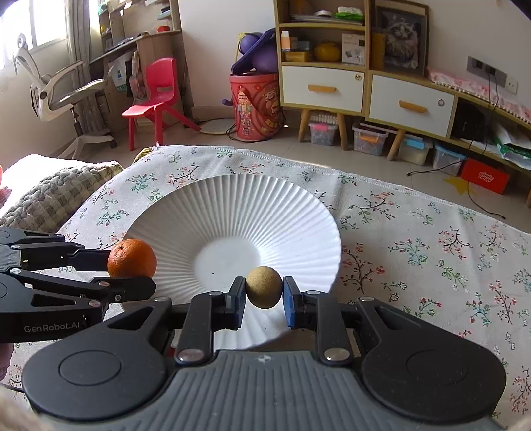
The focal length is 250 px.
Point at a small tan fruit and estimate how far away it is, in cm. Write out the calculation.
Position in the image: (264, 281)
Edges: (264, 266), (264, 308)
Apparent size = 308 - 266 = 42 px
Physical size ≈ 2.4 cm
Depth = focal length · physical size / apparent size = 250 · 2.4 / 42 = 14.3 cm
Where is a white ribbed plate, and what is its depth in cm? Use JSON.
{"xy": [216, 228], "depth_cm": 26.8}
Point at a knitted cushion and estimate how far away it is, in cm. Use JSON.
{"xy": [65, 198], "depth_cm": 34.2}
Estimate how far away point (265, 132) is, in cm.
120.0
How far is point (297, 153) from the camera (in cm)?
109.4
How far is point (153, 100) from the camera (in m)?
1.231
